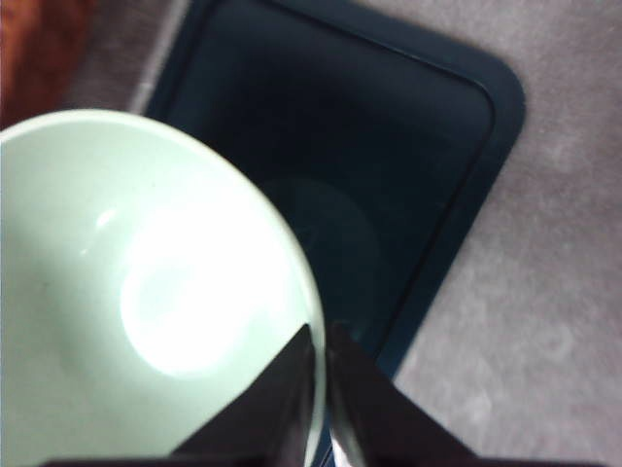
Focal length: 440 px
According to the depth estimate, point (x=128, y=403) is 16.0 cm from the camera.
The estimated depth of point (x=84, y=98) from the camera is 22.4 cm.
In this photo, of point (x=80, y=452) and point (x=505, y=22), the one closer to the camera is point (x=80, y=452).
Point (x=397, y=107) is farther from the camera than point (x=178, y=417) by 3.2 cm.
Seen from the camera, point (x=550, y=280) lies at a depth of 18.1 cm.
